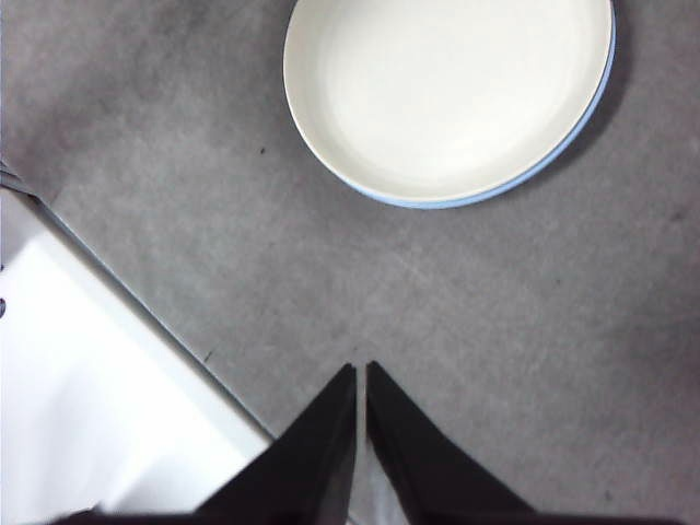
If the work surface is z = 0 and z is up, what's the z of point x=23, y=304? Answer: About 0.0 inches
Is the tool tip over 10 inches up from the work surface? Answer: No
